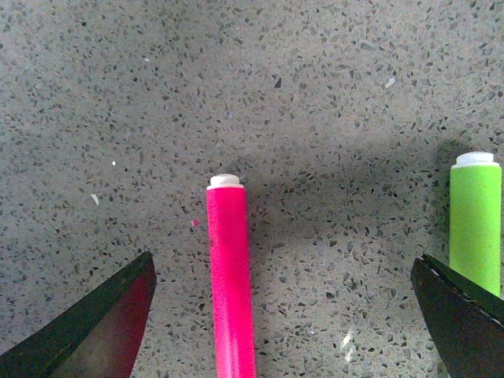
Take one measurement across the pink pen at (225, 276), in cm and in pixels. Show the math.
Physical span ~ 1.4 cm
Endpoints: (212, 277), (248, 275)
Apparent span = sqrt((248 - 212)**2 + (277 - 275)**2) = 36 px
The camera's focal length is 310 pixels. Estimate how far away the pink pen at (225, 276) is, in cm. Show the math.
Depth = focal length * physical span / apparent span = 310 * 1.4 / 36 = 12.1 cm
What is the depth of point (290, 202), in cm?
12.8
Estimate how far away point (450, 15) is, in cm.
12.1
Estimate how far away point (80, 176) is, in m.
0.146
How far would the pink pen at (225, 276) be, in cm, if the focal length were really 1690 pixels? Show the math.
Depth = focal length * physical span / apparent span = 1690 * 1.4 / 36 = 65.7 cm
